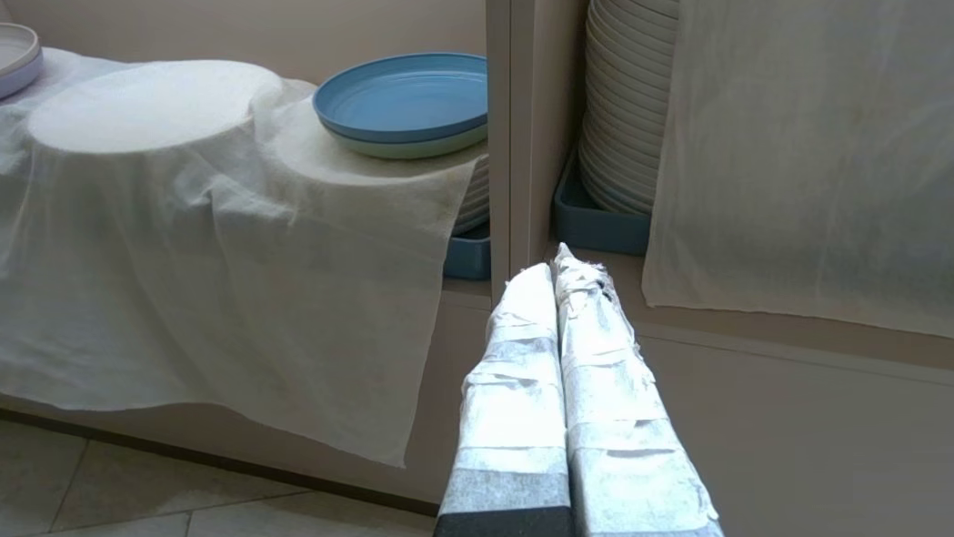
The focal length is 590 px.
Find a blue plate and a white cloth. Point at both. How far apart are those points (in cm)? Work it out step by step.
Blue plate: at (405, 99), depth ≈ 58.0 cm
White cloth: at (182, 256), depth ≈ 53.5 cm
Difference in the image plane ≈ 25.2 cm
Depth difference = 58.0 − 53.5 = 4.5 cm
Distance = √(difference in the image plane² + depth difference²) = √(25.2² + 4.5²) = 25.6 cm
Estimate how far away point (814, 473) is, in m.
0.523
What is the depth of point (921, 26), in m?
0.369
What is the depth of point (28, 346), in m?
0.564
